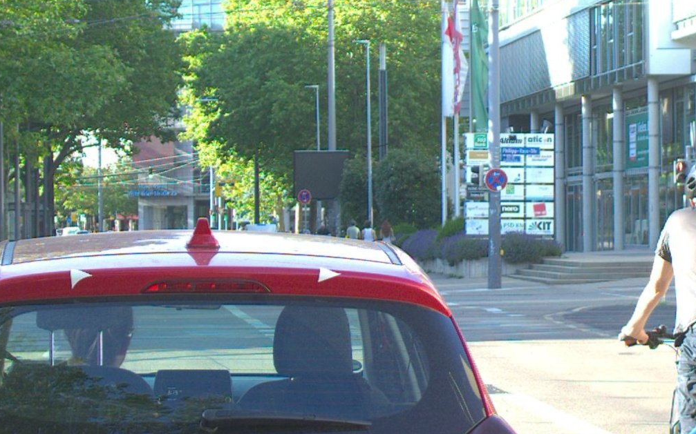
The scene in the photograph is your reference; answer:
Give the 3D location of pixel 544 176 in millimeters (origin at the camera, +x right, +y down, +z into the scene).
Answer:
(5704, -1174, 68870)

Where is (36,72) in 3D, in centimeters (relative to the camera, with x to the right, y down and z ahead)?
(-838, -388, 6386)

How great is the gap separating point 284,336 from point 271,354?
0.09 meters

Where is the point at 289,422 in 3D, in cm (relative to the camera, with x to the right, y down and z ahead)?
(-14, 50, 574)

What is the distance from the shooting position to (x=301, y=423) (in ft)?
16.9

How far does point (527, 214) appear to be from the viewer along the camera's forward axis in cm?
6877

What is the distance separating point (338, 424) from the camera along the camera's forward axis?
517cm

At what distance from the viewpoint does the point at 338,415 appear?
5.20 metres

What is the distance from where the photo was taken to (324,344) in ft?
18.7

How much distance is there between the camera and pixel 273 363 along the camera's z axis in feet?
17.3

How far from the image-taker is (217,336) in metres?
5.26

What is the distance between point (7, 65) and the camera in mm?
64642

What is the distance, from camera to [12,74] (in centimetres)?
6393
